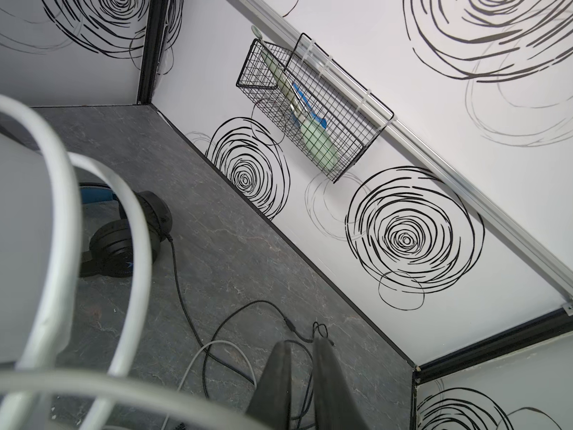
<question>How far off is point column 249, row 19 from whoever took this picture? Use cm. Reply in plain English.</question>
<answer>60.8 cm.</answer>
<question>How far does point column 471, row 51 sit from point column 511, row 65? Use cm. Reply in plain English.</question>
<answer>Roughly 7.0 cm.</answer>
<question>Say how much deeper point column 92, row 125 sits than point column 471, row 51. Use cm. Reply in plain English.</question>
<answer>22.7 cm farther.</answer>
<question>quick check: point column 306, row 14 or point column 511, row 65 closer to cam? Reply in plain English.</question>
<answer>That would be point column 511, row 65.</answer>
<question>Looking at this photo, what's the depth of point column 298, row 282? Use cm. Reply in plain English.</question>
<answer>I'd say 65.2 cm.</answer>
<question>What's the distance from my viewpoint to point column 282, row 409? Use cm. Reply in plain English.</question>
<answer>Depth: 6.2 cm.</answer>
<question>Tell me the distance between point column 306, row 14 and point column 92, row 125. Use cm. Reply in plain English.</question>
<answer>Around 58.6 cm.</answer>
